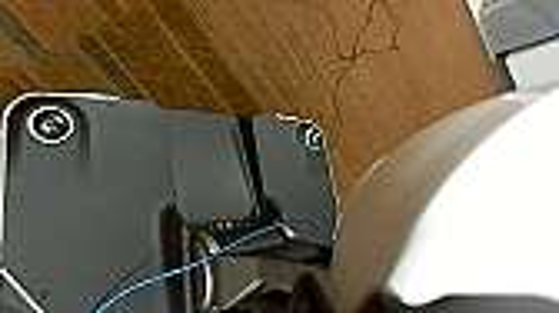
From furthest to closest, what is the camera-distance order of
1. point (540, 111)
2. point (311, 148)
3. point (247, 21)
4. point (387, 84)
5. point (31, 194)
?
point (387, 84) → point (247, 21) → point (311, 148) → point (31, 194) → point (540, 111)

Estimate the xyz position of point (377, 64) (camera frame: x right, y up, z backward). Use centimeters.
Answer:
(49.9, 46.7, -153.4)

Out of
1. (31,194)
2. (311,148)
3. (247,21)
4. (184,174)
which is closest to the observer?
(31,194)

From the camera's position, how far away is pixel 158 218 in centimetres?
48.3

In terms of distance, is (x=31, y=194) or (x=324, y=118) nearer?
(x=31, y=194)

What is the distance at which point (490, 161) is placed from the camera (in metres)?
0.101

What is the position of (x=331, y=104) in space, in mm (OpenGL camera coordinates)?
(218, 219, -1276)

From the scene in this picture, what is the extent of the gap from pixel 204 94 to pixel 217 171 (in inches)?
15.81

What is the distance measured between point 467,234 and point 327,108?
1192 mm

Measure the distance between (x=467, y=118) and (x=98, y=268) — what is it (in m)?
0.492

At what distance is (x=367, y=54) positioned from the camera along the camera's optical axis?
1489 millimetres

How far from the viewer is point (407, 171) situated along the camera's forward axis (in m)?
0.118

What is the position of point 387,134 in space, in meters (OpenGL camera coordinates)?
(0.544, 0.110, -1.520)

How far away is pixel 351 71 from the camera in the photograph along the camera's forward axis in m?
1.389

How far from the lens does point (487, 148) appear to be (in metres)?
0.101

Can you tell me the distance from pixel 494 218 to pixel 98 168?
0.496 meters

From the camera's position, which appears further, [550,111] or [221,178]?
[221,178]

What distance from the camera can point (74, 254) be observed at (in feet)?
1.398

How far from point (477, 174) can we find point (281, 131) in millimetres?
611

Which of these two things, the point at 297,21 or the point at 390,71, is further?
the point at 390,71

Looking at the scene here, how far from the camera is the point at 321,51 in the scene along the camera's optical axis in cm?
127.7

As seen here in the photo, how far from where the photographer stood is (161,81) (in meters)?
0.836

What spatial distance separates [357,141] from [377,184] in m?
1.273
